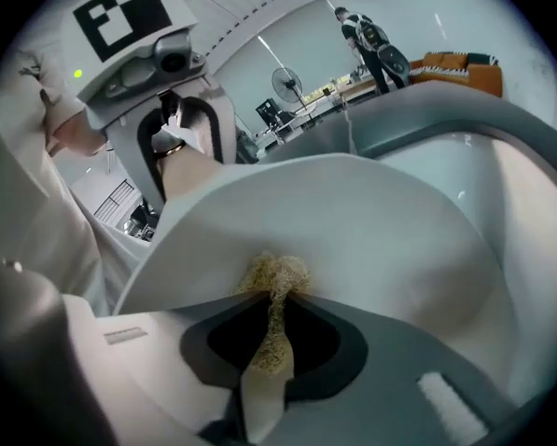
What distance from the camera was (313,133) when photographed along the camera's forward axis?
0.24 metres

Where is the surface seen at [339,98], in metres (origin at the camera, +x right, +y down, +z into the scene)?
(1.335, -2.754, 2.349)

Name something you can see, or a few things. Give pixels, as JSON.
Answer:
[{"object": "distant person", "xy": [361, 34]}, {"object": "standing fan", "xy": [286, 81]}]

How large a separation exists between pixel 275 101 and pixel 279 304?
3.88 metres

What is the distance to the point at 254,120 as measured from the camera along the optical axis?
3137mm

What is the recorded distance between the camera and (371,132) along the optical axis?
140 millimetres

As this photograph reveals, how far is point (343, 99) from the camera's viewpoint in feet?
7.45

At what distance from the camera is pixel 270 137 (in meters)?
3.23

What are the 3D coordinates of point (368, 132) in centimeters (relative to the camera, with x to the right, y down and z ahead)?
(11.4, -11.6, 14.4)

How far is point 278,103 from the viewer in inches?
105.83

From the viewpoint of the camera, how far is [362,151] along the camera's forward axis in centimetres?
13.8

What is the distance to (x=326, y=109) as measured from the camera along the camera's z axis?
2.69 metres
